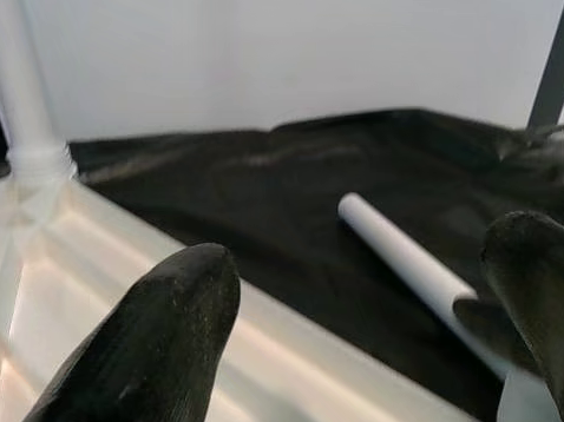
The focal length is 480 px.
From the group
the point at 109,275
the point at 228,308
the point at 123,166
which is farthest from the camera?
the point at 123,166

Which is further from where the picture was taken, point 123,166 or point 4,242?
point 123,166

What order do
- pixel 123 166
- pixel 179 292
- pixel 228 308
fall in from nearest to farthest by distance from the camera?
pixel 179 292
pixel 228 308
pixel 123 166

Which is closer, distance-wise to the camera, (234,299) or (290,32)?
(234,299)

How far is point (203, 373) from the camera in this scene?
0.268ft

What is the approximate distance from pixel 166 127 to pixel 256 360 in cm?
36.5

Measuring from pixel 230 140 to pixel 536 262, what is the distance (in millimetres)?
466

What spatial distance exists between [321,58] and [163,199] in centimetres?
28.7

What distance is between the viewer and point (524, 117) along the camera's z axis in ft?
2.56

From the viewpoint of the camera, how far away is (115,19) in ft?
1.64

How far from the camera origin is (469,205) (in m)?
0.47

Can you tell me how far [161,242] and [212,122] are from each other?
0.893 feet

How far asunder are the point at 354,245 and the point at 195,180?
0.16 meters

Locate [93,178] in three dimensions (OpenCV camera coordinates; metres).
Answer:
(-0.170, -0.029, 0.449)

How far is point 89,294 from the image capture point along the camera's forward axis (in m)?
0.32

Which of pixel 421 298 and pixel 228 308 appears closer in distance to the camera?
pixel 228 308

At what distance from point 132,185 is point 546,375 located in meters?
0.41

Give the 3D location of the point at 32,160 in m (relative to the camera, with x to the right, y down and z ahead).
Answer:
(-0.184, -0.037, 0.369)

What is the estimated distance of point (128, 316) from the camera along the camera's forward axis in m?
0.07

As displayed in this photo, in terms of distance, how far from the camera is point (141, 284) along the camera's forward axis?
77mm

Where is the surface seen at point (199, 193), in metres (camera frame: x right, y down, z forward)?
(-0.074, -0.015, 0.445)

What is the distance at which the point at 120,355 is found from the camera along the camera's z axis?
6.3 centimetres

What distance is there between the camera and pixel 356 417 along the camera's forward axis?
243mm
